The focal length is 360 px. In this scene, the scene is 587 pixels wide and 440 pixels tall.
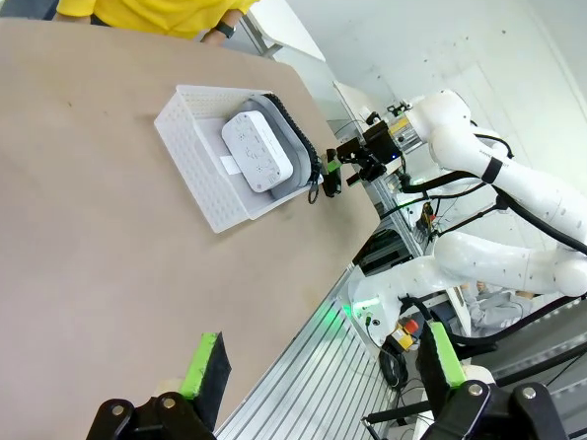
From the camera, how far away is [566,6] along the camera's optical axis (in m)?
2.341

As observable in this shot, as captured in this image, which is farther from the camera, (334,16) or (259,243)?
(334,16)

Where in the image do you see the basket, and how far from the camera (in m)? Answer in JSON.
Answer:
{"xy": [193, 168], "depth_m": 0.482}

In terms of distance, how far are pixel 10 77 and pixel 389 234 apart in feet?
7.536

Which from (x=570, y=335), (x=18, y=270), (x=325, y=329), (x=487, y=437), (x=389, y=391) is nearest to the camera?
(x=487, y=437)

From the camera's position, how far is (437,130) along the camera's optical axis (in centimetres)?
67.1

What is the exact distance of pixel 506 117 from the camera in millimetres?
2970

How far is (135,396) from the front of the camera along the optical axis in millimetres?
303

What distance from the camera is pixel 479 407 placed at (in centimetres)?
7.6

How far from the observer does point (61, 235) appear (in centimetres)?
31.5

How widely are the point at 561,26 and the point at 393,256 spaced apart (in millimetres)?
2968

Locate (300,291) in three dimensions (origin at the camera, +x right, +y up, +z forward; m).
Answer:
(0.012, -0.124, 0.611)

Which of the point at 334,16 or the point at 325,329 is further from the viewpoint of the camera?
the point at 334,16

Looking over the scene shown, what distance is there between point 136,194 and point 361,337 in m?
0.789

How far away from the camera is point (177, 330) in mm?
383

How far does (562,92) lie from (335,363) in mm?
3509

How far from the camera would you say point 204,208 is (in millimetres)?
498

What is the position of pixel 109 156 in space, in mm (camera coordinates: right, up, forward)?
(-232, 81, 405)
